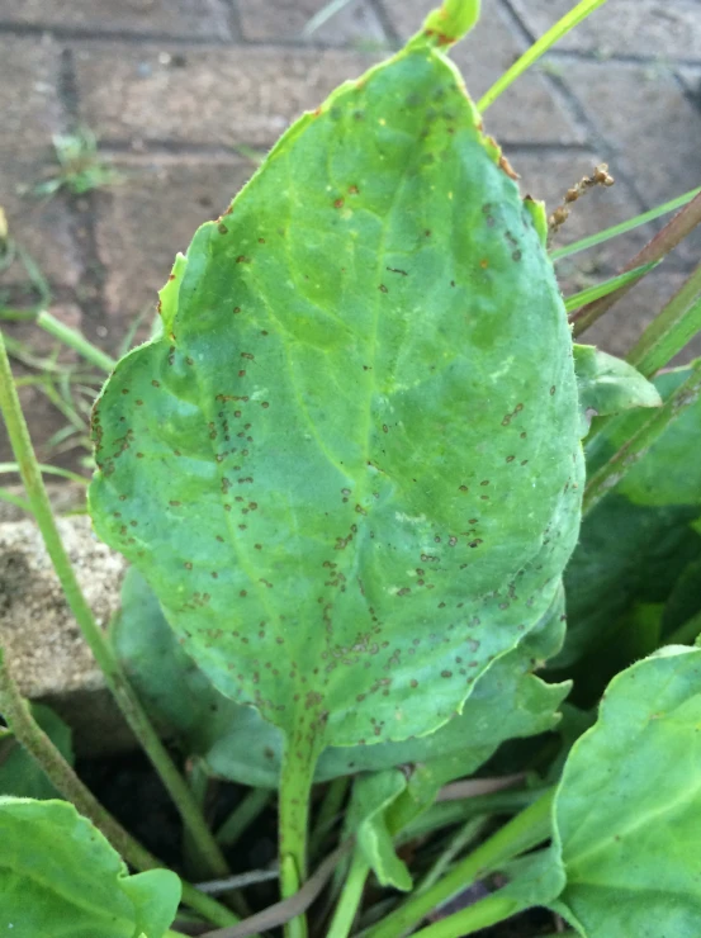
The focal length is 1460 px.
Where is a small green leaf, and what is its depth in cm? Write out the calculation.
Location: (378, 827)
Edges: (370, 775), (387, 885)
Span in pixels = √((387 - 370)² + (885 - 775)²) = 111 px
Physical span ≈ 2.7 cm
Distance = focal length · physical span / span in pixels = 1460 · 2.7 / 111 = 35.5 cm
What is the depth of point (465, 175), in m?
0.256
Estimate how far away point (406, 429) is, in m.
0.292
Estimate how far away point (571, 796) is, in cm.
33.0
